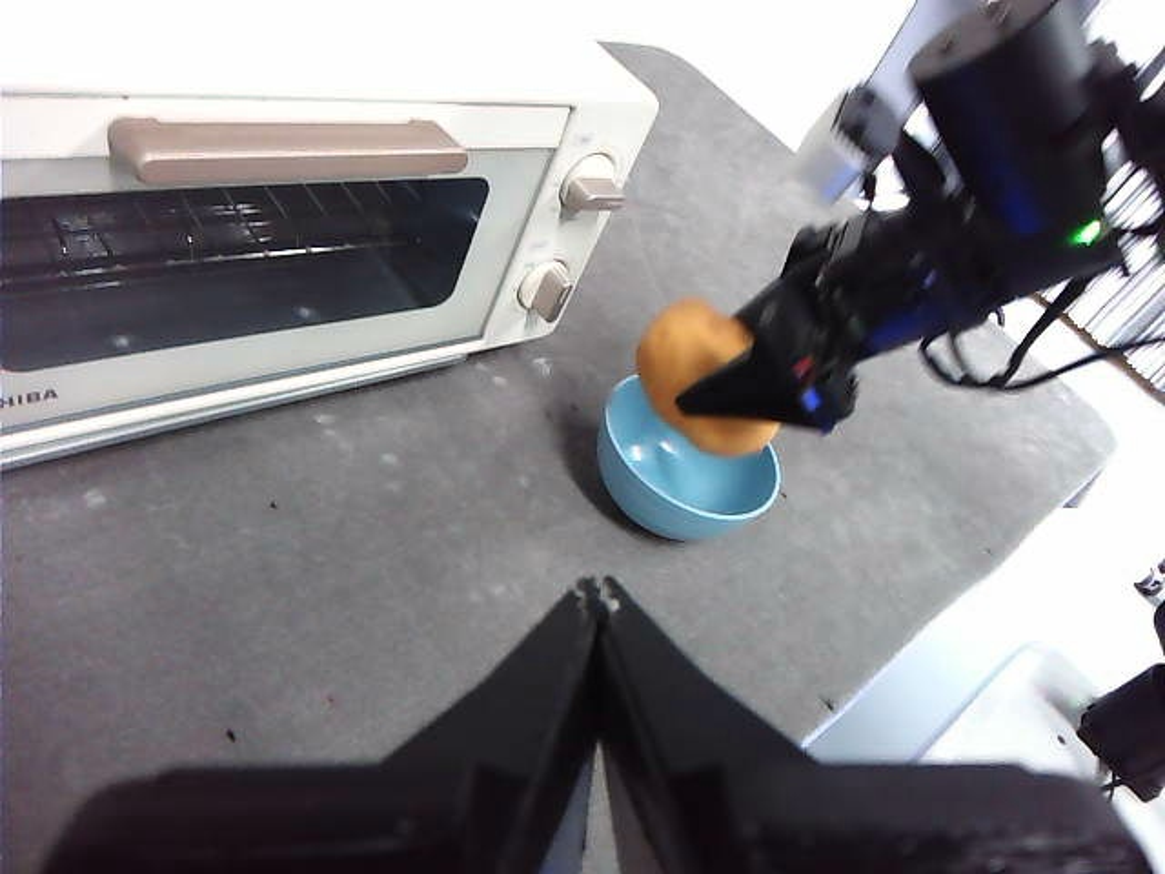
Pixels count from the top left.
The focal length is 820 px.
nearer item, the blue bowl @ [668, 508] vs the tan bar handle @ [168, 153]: The tan bar handle.
